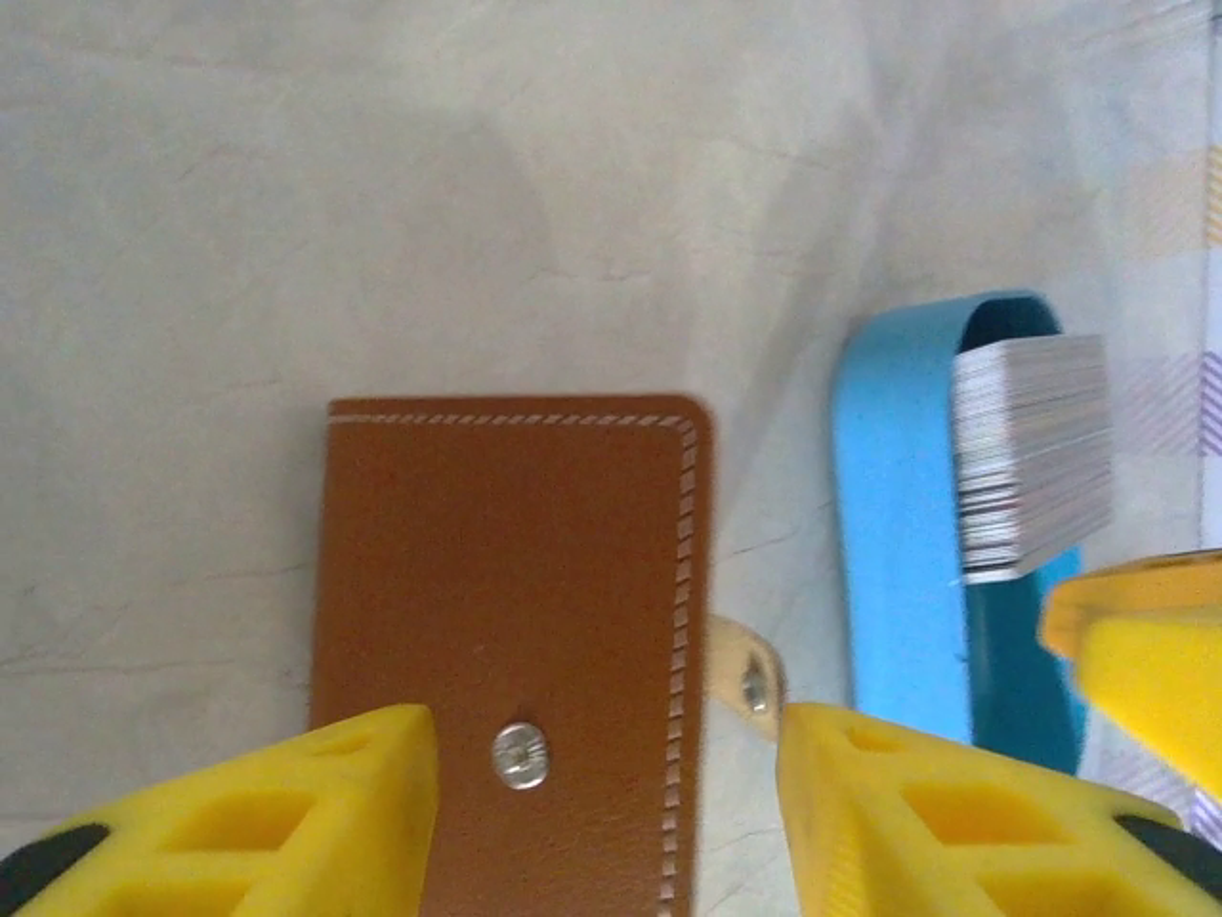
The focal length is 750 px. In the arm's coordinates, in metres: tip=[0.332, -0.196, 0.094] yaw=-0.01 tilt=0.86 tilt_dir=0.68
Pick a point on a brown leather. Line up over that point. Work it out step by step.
Brown leather: at (516, 554)
Going straight down, the gripper lands at: (493, 704)
Offset right in the image ≈ 0.004 m
Offset up in the image ≈ 0.022 m
Image right, in the arm's axes = (cos(yaw), sin(yaw)) = (cos(-0.01), sin(-0.01)) = (1.000, -0.010)
Image up, in the arm's axes = (-sin(yaw), cos(yaw)) = (0.010, 1.000)
Move = offset right × image right + offset up × image up = 0.004 × (1.000, -0.010) + 0.022 × (0.010, 1.000) = (0.004, 0.022) m
New position = tip + move = (0.332, -0.196) + (0.004, 0.022) = (0.336, -0.174) m
Distance to move = √(0.004² + 0.022²) = 0.022 m
Lined up already (within 0.02 m)? 0.022 ≥ 0.02, so no
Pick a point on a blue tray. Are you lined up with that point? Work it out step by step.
Blue tray: at (951, 663)
Going straight down, the gripper lands at: (493, 704)
Offset right in the image ≈ 0.163 m
Offset up in the image ≈ -0.020 m (measured parallel to the ground, though from here the point appears above the landing spot)
Image right, in the arm's axes = (cos(yaw), sin(yaw)) = (cos(-0.01), sin(-0.01)) = (1.000, -0.010)
Image up, in the arm's axes = (-sin(yaw), cos(yaw)) = (0.010, 1.000)
Move = offset right × image right + offset up × image up = 0.163 × (1.000, -0.010) + (-0.020) × (0.010, 1.000) = (0.163, -0.022) m
New position = tip + move = (0.332, -0.196) + (0.163, -0.022) = (0.495, -0.218) m
Distance to move = √(0.163² + (-0.022)²) = 0.164 m
Lined up (within 0.02 m)? 0.164 ≥ 0.02, so no
